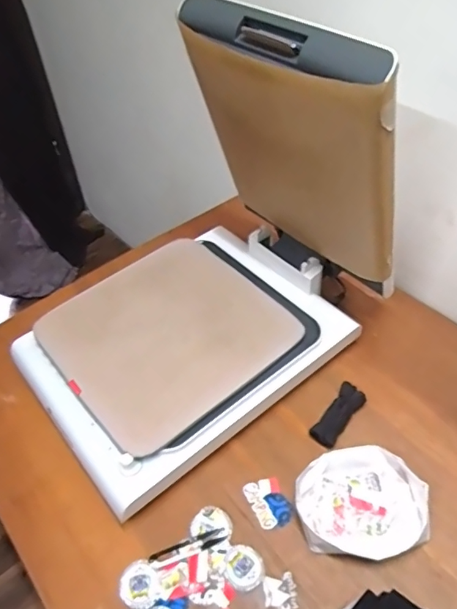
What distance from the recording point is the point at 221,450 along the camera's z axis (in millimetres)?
858

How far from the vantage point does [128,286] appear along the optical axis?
1003mm

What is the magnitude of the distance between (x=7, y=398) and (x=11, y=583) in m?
0.815

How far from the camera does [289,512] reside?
0.785 metres

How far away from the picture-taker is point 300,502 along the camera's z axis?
76.2cm

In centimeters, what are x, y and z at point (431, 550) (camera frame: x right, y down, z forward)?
(30.5, 37.0, 73.4)

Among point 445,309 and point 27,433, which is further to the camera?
point 445,309

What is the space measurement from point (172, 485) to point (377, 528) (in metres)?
0.333

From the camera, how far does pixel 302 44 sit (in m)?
0.674

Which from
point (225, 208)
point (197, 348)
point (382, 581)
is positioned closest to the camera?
point (382, 581)

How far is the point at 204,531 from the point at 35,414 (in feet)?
1.384

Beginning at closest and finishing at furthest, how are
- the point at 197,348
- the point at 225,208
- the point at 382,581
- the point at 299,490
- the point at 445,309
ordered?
the point at 382,581 → the point at 299,490 → the point at 197,348 → the point at 445,309 → the point at 225,208

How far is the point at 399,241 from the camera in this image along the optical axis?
39.98 inches

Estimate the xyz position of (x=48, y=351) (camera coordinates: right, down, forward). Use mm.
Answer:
(-342, 90, 925)

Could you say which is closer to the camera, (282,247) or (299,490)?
(299,490)

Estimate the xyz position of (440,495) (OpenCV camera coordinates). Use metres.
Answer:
(0.346, 0.312, 0.798)

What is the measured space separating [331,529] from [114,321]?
0.520 meters

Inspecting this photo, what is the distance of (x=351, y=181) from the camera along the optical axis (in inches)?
30.44

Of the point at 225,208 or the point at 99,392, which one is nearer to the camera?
the point at 99,392

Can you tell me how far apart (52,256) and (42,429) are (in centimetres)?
163.0

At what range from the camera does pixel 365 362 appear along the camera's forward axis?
0.974 m

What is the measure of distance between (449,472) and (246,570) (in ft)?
1.246

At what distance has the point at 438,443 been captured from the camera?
869 millimetres
